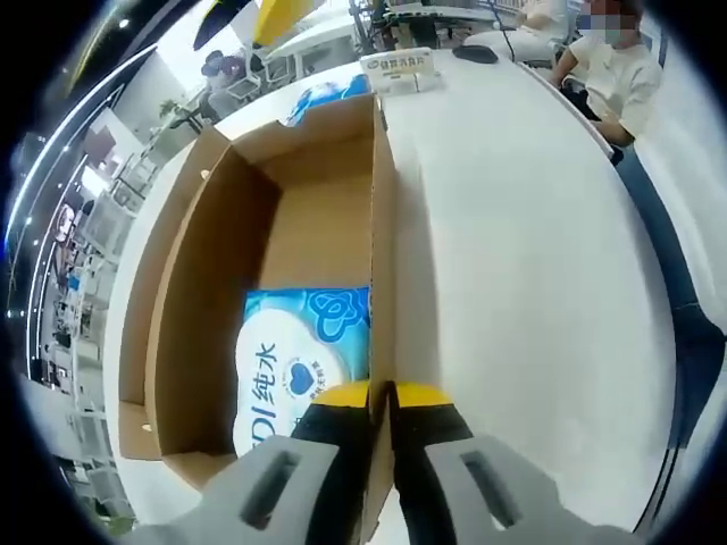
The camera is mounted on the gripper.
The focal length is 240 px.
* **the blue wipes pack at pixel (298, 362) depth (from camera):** 115 millimeters
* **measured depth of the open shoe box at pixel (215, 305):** 170 millimeters
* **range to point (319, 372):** 111 millimeters
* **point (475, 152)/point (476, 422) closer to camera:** Point (476, 422)
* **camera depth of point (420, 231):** 196 millimeters
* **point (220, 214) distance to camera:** 180 millimeters
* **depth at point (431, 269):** 181 millimeters
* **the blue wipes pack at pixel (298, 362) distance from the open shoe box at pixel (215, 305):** 113 millimeters
